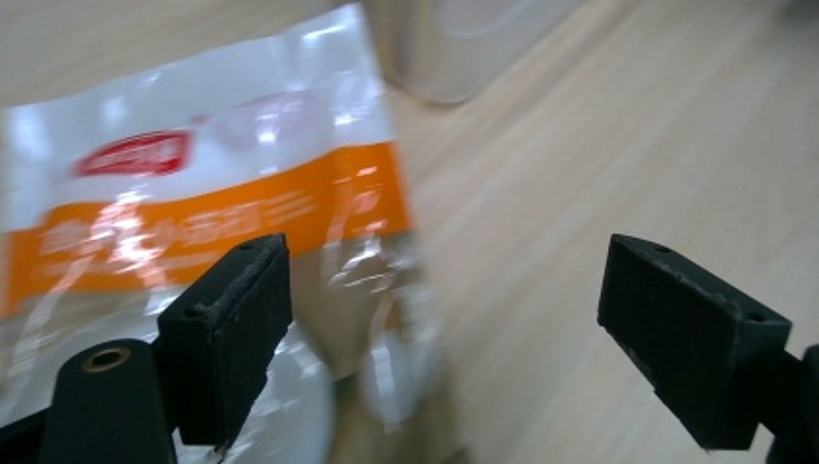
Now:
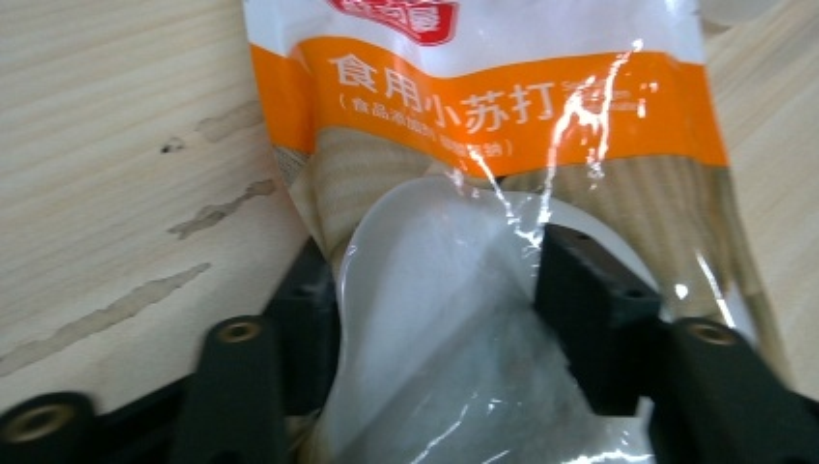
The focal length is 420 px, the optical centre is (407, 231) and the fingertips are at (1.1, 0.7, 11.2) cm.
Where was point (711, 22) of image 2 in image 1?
[446, 102]
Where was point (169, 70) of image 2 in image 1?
out of view
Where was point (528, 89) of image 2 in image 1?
[239, 208]
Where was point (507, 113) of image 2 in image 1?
[217, 230]
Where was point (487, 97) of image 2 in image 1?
[205, 216]
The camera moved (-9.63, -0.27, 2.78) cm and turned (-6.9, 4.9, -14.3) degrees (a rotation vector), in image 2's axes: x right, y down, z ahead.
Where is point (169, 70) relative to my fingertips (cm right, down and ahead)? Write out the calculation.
Same point in image 1: out of view, so can't triangulate
Depth by eye ≈ 12.4 cm
Right of the camera = (x - centre x) × depth / focal length = (169 - 407) × 12.4 / 420 = -7.0 cm
Down from the camera = (y - centre y) × depth / focal length = (70 - 231) × 12.4 / 420 = -4.8 cm
From the fingertips = (right, down, depth) - fingertips = (-7.0, -4.8, 12.4) - (1.1, 0.7, 11.2) = (-8.1, -5.5, 1.2) cm
Between the fingers? no
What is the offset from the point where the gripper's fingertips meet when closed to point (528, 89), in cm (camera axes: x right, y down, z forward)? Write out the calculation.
Same point in image 1: (239, 208)
Lens distortion: small
Corrected for the turn = (239, 208) rotated by (6.9, -4.9, 14.3) degrees = (210, 107)
Shift in x = 210 - 528 = -318 px
Pixels from centre = 210 - 407 = -197 px
Depth = (focal length × move right - pixels from centre × move ahead) / shift = (420 × (-9.63) - (-197) × 2.78) / (-318) = (-4044.6 - (-547.66)) / (-318) = -3496.94 / (-318) = 11.0 cm
Right of the camera = (x - centre x) × depth / focal length = (528 - 407) × 11.0 / 420 = 3.2 cm
Down from the camera = (y - centre y) × depth / focal length = (89 - 231) × 11.0 / 420 = -3.7 cm
From the fingertips = (right, down, depth) - fingertips = (3.2, -3.7, 11.0) - (1.1, 0.7, 11.2) = (2.1, -4.4, -0.2) cm
Between the fingers? no
